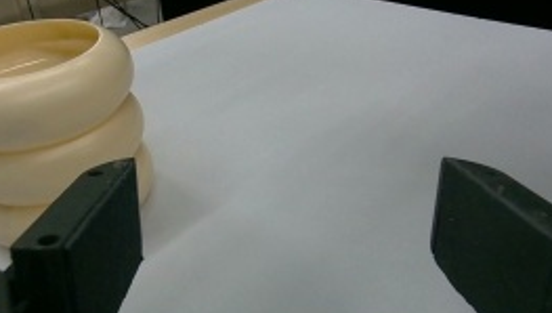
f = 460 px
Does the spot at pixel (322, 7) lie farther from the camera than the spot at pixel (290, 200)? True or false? True.
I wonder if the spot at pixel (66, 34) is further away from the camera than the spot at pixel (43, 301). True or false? True.
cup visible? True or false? True.
